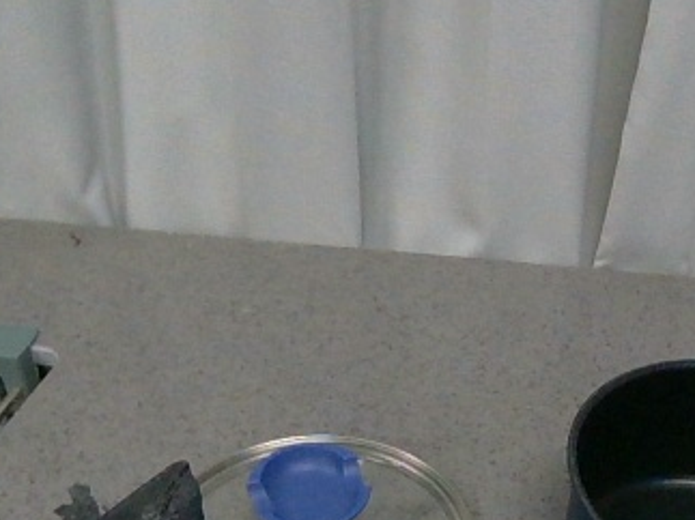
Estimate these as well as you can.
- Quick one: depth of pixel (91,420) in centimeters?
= 55.3
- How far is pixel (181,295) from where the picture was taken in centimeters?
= 68.0
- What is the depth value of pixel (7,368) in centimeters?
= 62.1
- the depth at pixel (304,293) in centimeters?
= 67.9
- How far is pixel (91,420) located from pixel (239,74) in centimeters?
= 28.6
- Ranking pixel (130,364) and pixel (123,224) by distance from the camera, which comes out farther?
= pixel (123,224)
